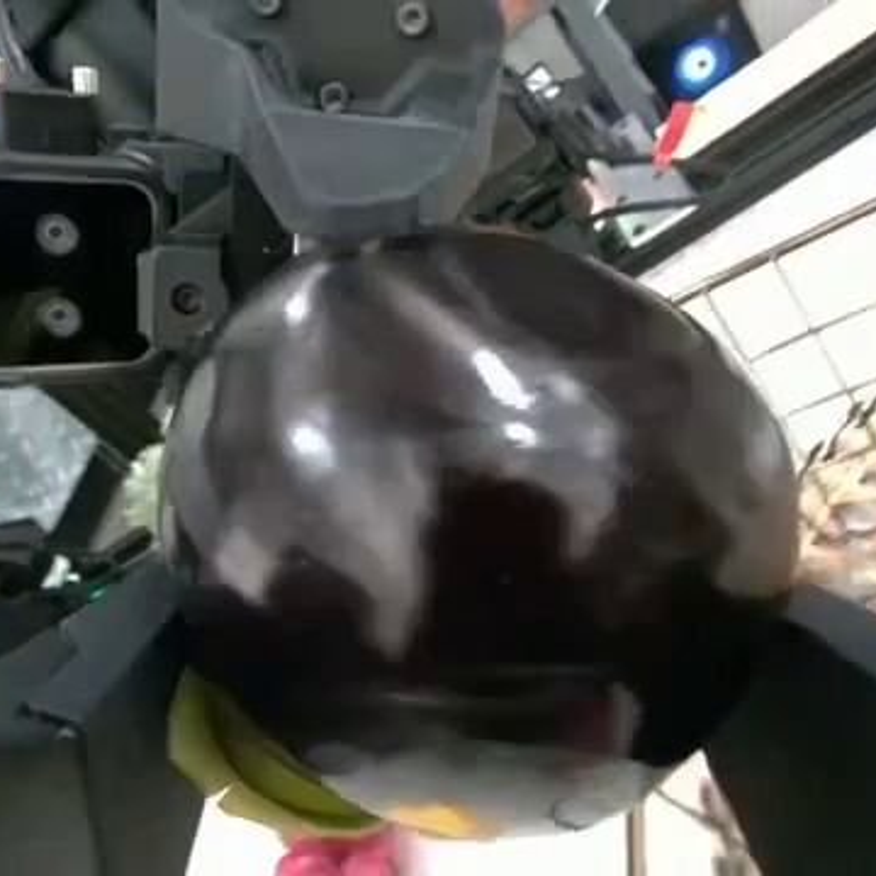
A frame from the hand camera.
Q1. How wide does the hand have to open to take the dark glossy eggplant seen at column 478, row 470? Tell me briefly.
A1. Just about 5.8cm.

Q2. Where along the depth axis is the dark glossy eggplant seen at column 478, row 470, counting from the camera? Tell me briefly.
A2. The depth is 6.2cm.

